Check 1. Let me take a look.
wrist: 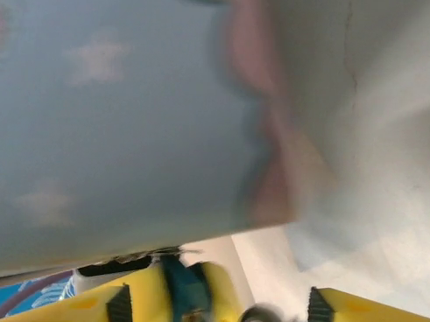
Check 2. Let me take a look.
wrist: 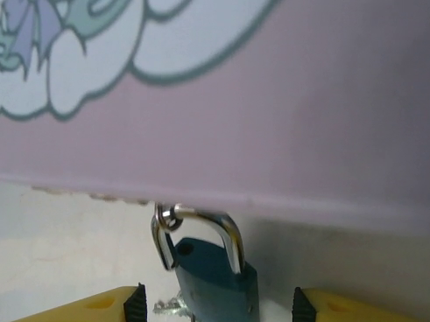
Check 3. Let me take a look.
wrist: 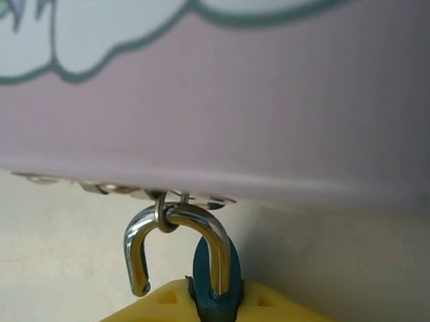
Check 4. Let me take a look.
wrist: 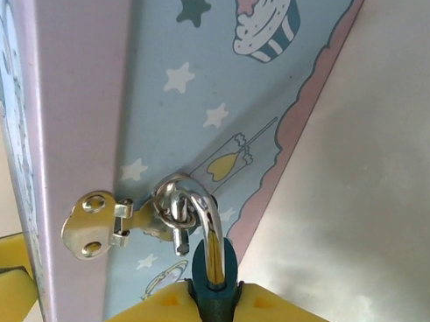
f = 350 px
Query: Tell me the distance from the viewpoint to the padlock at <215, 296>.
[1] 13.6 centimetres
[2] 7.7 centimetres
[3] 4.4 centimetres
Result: 2
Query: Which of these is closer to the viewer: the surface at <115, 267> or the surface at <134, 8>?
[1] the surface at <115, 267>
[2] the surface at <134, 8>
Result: 2
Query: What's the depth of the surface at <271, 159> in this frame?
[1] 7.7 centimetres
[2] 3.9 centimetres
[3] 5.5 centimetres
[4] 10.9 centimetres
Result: 4
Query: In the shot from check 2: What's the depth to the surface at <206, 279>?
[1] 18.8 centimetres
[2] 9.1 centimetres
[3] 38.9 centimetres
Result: 2
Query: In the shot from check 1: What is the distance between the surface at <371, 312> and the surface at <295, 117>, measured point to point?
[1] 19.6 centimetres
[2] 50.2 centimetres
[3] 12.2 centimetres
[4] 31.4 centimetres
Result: 3
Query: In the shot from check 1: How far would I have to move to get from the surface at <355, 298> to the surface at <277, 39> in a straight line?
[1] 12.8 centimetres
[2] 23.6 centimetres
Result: 1
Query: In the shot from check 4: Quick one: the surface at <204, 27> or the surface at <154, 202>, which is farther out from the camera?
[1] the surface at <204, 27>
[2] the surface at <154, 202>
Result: 2
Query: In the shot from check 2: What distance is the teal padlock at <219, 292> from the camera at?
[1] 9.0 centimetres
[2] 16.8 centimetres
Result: 1
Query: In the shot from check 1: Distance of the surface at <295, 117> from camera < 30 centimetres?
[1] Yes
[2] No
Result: 1
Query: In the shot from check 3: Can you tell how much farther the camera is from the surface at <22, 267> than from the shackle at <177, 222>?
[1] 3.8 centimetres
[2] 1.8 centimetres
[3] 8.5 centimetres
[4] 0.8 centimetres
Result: 3
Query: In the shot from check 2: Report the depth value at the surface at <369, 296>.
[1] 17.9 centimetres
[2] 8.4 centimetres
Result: 2
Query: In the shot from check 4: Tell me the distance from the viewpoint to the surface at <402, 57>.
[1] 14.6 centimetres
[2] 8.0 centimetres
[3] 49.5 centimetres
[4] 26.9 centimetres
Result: 2
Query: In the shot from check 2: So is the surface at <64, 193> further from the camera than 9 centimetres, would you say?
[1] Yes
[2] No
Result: 1
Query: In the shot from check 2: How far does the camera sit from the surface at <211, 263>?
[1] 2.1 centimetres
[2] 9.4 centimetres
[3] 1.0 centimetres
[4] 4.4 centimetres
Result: 2
